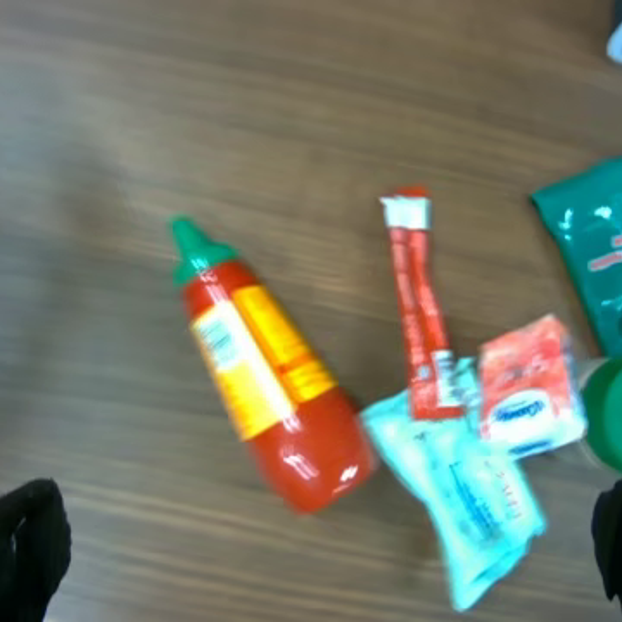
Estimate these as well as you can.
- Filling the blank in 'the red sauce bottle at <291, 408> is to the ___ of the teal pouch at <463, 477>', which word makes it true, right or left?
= left
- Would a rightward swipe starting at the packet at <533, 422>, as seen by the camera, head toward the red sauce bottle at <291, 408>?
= no
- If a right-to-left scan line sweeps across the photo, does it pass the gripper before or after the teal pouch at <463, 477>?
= after
